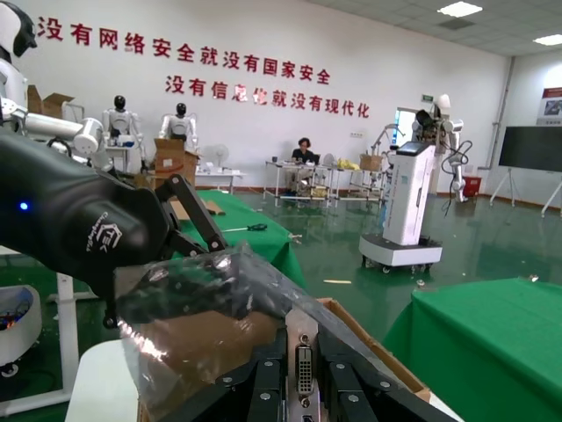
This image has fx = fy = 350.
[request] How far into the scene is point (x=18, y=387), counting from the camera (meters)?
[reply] Its depth is about 1.47 m.
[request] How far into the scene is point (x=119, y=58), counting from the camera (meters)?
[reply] Its depth is about 5.04 m.
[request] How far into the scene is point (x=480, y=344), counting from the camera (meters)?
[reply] Its depth is about 0.85 m.
